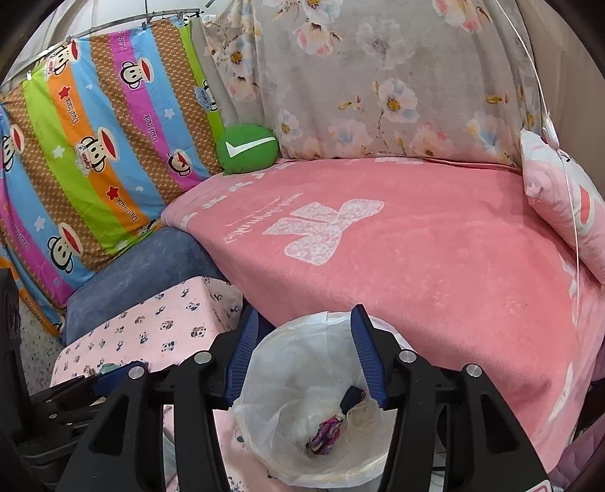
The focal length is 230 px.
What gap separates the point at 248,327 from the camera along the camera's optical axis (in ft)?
0.34

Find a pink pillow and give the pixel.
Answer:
[559, 197]

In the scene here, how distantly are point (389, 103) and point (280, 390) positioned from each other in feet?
3.02

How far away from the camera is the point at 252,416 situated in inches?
10.23

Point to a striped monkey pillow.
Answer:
[94,151]

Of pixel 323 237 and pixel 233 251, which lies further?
pixel 233 251

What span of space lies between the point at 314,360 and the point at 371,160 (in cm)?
78.1

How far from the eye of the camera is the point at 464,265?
0.33 m

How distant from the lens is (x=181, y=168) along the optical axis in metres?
1.04

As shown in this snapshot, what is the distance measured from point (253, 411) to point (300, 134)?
1.12m

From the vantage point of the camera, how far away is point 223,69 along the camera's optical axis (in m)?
0.92

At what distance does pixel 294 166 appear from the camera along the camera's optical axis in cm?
103.0

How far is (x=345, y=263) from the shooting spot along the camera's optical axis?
418mm

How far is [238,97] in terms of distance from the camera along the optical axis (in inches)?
41.30

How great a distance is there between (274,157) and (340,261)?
996 millimetres

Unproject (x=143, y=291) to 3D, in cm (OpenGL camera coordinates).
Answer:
(-57.4, -13.3, -69.2)

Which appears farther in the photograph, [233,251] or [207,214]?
[207,214]

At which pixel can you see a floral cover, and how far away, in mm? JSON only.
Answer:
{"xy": [378, 76], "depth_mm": 625}

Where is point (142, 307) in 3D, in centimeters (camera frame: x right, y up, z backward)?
(-43.5, -14.3, -51.3)

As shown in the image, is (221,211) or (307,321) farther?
(221,211)
